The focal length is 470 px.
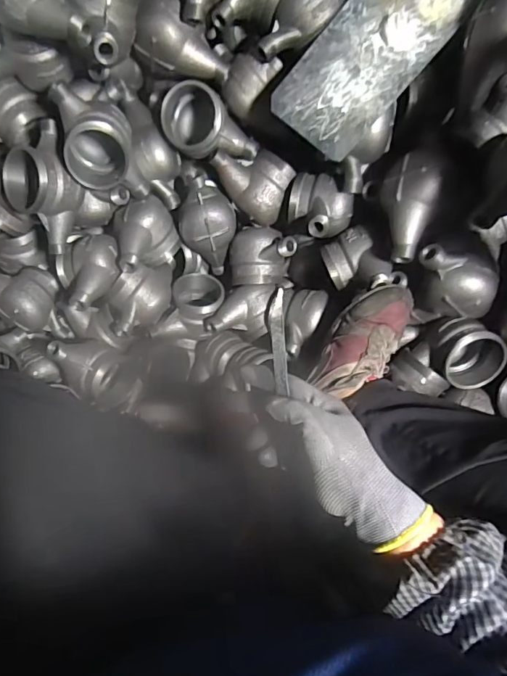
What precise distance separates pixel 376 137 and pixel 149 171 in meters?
0.291

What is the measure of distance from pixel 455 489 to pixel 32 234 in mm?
650

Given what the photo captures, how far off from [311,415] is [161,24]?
0.496m

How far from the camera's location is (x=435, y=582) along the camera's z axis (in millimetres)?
299

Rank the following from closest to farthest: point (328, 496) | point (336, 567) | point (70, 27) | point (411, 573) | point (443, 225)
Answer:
point (411, 573) → point (328, 496) → point (70, 27) → point (336, 567) → point (443, 225)

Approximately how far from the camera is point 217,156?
0.659 meters

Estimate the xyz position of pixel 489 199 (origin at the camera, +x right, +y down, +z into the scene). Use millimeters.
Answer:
(241, -138, 534)

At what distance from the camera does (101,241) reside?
0.643 meters

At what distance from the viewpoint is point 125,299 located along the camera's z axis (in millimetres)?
652

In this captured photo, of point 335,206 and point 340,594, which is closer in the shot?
point 340,594

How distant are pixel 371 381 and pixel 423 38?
0.373m

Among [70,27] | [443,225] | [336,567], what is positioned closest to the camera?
[70,27]

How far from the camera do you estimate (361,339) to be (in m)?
0.572

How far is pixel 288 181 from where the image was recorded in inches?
26.73

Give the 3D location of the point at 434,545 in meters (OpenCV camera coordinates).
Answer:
(0.123, 0.143, 0.316)

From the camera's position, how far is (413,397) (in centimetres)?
52.3

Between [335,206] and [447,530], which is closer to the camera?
[447,530]

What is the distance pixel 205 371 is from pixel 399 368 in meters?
0.280

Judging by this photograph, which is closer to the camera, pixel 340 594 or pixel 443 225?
pixel 340 594

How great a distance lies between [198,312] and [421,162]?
33.3 cm

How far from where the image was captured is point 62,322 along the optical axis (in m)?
0.707

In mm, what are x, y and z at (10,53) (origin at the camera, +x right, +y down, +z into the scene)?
(-288, -330, 568)

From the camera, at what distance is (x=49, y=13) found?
496 mm
